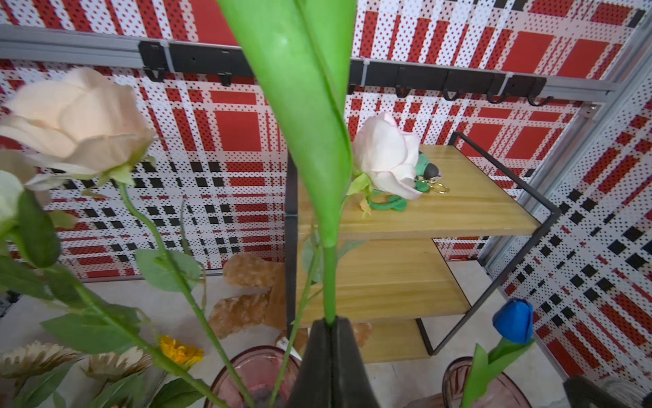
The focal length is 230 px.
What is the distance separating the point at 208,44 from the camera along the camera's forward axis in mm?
295

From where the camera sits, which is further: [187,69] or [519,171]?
[519,171]

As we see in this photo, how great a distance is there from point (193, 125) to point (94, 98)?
25.6 cm

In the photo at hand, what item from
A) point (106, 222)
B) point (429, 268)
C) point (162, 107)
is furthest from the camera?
point (106, 222)

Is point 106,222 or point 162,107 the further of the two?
point 106,222

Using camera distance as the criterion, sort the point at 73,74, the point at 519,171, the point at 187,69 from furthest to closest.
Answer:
the point at 519,171 > the point at 187,69 > the point at 73,74

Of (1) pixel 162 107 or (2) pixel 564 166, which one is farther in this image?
(2) pixel 564 166

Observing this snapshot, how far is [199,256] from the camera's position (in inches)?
23.23

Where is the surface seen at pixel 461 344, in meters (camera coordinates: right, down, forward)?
(0.288, 0.292, 0.498)

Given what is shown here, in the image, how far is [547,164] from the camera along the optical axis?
20.77 inches

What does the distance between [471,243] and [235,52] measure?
739 millimetres

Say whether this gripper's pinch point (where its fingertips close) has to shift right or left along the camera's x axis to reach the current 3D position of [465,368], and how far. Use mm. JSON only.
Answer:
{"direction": "right", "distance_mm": 164}

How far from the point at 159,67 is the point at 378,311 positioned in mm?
431

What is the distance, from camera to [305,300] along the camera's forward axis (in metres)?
0.232

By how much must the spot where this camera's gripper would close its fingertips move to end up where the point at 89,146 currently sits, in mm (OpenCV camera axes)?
(-142, -81, 40)

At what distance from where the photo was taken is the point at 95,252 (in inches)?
20.49

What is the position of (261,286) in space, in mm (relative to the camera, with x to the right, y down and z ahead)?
(-135, 157, 454)

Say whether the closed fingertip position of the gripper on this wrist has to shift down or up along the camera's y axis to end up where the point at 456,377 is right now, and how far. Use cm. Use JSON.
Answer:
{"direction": "down", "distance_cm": 14.5}

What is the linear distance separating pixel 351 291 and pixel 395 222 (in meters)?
0.174

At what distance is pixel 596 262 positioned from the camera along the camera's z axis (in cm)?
46.8

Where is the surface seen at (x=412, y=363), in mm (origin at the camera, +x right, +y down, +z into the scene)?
(166, 305, 460)

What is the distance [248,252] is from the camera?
608 mm

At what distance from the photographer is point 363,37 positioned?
33.6cm

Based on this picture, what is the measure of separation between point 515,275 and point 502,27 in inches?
23.47

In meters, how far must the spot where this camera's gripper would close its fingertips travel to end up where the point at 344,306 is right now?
0.277

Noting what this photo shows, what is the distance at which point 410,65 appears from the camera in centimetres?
33.4

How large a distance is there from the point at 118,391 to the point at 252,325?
0.685 feet
